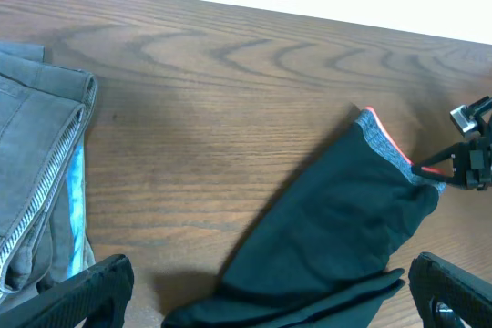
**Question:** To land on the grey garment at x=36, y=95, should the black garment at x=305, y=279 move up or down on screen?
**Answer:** Up.

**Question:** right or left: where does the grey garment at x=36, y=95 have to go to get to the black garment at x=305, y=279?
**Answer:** Right.

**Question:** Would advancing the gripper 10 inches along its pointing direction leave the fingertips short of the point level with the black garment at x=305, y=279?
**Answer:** No.

